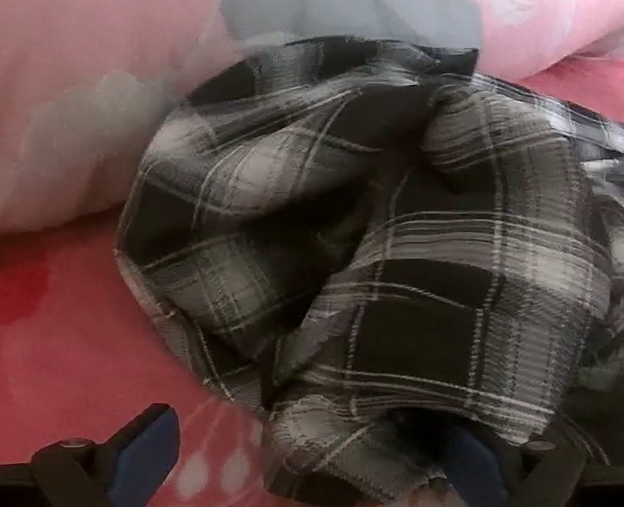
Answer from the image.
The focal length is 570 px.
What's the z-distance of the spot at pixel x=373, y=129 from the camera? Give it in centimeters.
Roughly 17.0 centimeters.
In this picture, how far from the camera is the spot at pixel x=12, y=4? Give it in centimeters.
Roughly 18.5 centimeters.
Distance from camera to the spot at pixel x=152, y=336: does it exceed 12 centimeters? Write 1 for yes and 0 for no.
1
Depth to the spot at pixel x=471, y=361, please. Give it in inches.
Roughly 5.2 inches.
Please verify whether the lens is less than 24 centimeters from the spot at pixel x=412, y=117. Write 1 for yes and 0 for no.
1
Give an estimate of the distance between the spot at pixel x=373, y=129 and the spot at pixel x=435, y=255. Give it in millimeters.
Roughly 47 millimeters.
